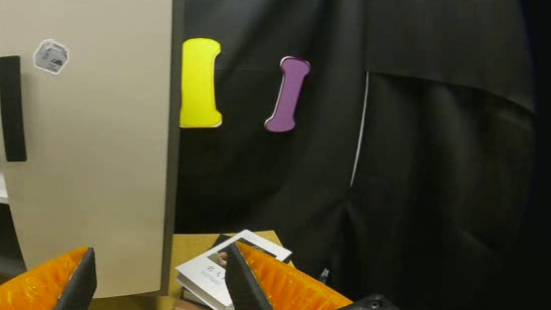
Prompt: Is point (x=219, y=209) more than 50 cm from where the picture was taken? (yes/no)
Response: yes

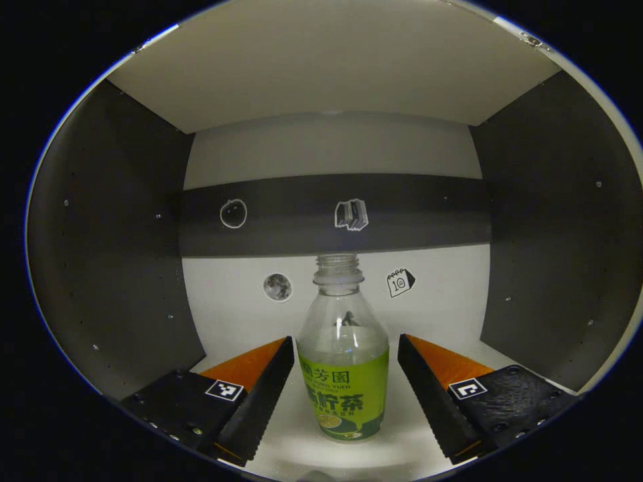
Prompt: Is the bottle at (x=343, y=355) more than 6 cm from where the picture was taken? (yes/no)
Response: yes

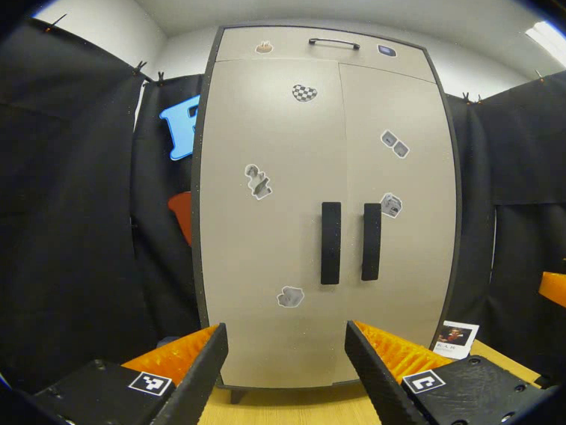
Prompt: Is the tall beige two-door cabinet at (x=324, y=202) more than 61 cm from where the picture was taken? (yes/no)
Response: no

